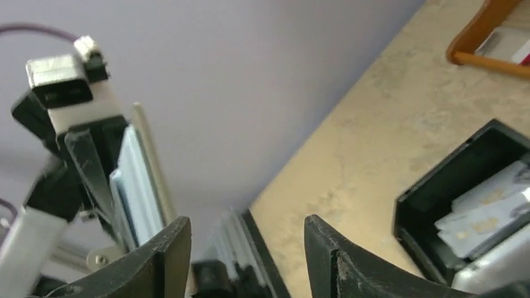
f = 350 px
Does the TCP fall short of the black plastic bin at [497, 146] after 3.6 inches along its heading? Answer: Yes
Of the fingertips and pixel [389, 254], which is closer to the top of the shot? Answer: The fingertips
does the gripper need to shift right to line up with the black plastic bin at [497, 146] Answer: Yes
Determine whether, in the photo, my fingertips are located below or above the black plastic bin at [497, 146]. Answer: Below
